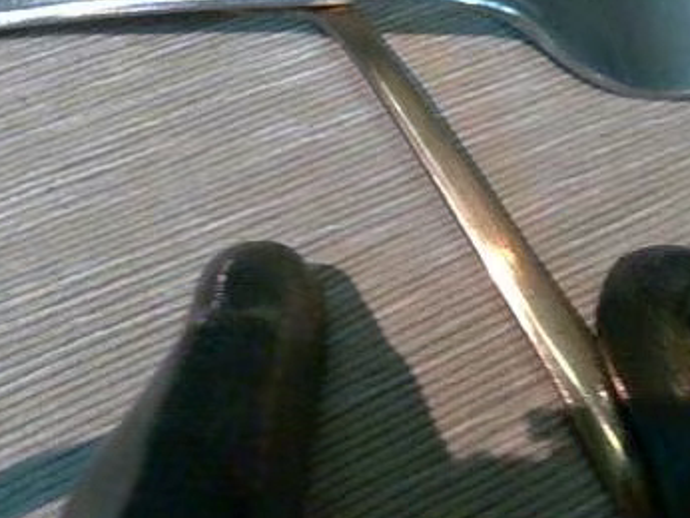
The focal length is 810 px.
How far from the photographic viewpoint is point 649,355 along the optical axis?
0.087 metres

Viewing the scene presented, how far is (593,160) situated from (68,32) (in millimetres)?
79

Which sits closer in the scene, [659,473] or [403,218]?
[659,473]

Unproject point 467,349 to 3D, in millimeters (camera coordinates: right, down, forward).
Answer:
(15, 11, 99)

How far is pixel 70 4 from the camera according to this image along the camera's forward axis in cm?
11.9

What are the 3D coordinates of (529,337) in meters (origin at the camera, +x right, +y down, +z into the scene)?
(0.023, 0.010, 0.098)

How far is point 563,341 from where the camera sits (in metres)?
0.096

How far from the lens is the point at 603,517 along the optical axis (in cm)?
9.5

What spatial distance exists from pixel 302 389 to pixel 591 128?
0.055 metres

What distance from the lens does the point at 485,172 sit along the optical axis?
11.0 centimetres

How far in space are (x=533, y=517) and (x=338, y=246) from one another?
0.041 metres

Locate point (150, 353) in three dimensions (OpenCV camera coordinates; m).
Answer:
(-0.023, 0.011, 0.100)

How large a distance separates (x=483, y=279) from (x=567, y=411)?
0.064 feet

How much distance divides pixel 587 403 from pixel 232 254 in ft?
0.161

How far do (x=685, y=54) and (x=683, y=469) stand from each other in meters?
0.065

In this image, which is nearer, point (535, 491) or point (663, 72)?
point (535, 491)

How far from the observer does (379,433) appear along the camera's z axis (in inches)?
3.77

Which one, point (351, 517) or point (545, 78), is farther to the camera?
point (545, 78)

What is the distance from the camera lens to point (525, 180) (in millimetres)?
109

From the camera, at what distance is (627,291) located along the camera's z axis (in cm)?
9.5

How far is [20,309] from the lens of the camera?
103 mm
